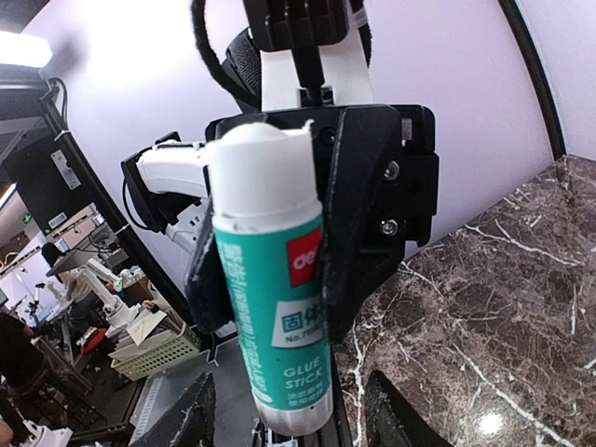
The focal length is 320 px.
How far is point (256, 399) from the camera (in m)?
0.081
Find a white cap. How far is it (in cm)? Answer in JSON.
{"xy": [262, 165], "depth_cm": 5.4}
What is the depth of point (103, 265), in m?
1.104
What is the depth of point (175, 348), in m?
0.720
